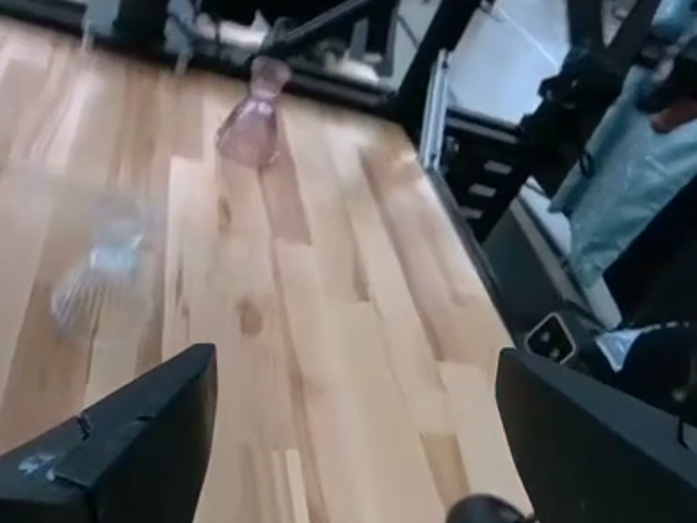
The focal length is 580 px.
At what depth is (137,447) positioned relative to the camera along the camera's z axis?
0.07 metres

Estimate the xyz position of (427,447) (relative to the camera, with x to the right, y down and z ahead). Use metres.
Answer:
(0.057, 0.137, 0.423)

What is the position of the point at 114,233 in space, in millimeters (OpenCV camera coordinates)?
(-191, -22, 457)

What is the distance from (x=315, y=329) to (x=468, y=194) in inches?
26.60

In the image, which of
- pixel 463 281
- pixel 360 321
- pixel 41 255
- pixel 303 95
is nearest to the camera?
pixel 41 255

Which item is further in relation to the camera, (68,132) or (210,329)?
(68,132)

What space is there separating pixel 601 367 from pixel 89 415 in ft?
1.74

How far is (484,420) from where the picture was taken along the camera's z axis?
468 millimetres

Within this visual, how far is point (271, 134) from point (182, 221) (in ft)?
0.53

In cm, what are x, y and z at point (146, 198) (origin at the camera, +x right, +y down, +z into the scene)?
(-18.2, -5.7, 50.8)

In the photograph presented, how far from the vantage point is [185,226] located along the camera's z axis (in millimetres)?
500

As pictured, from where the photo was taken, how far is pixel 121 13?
0.68m

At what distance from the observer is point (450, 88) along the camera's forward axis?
2.990 feet

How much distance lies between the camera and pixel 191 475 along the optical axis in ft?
0.29

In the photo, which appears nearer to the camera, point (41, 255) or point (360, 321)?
point (41, 255)

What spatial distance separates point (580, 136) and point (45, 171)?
2.796 feet

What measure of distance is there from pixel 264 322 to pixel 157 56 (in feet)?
1.44

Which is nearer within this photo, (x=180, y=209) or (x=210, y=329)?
(x=210, y=329)

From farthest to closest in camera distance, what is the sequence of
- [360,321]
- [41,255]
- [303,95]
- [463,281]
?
[303,95], [463,281], [360,321], [41,255]

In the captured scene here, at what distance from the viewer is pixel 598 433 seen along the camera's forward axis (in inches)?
2.98

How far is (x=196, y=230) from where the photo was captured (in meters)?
0.50

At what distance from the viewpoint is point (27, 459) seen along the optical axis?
0.06m

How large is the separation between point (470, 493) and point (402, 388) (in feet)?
0.30
